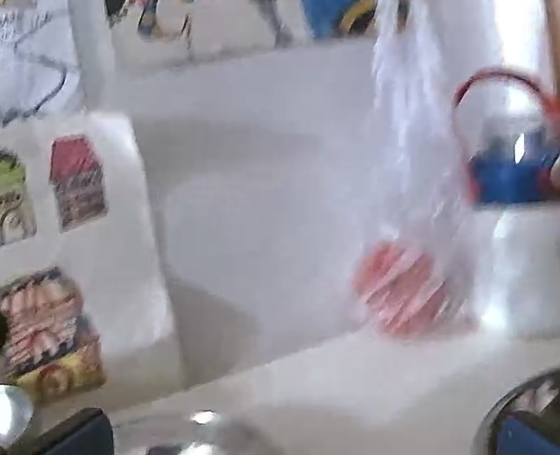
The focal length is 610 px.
How far away from the viewer does point 54,310 sit? Give it in cm. Round it. Don't use digits. Forty-two centimetres.
For this image, determine the depth of point 203,90. Give it in cm. Round it. Don't use digits. Forty-four centimetres.
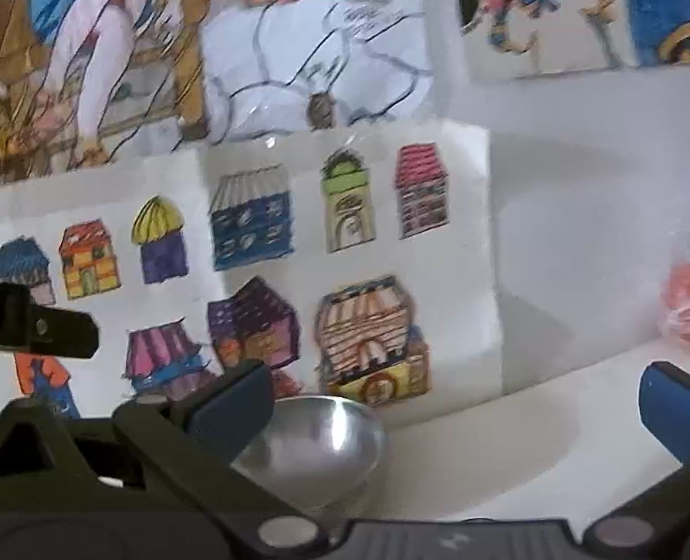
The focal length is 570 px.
How far away from the viewer does point 89,192 sit? Give it in cm. Round it. Don't use digits. Thirty-five centimetres.
For this image, determine the depth of point 662,42. Give it in cm. Round it. Don't use digits. Thirty-nine centimetres.
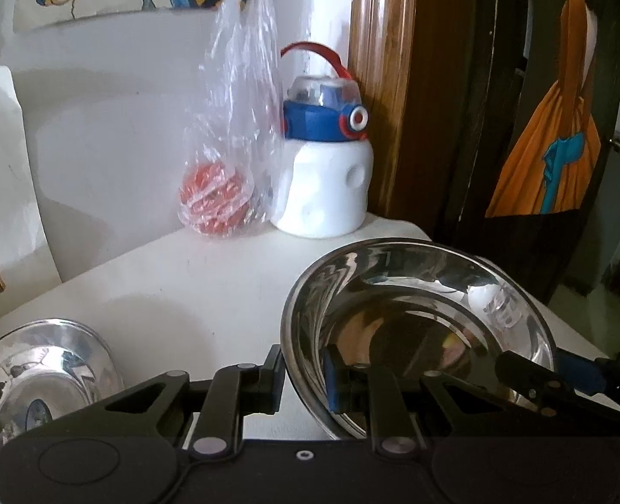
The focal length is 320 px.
How far away from the viewer does point 455,338 sit? Give it in cm. Round it. Don't use digits. Seventeen centimetres.
For this image, determine the depth of point 349,168. Give it in cm. Round it. Don't use digits. Twenty-nine centimetres.
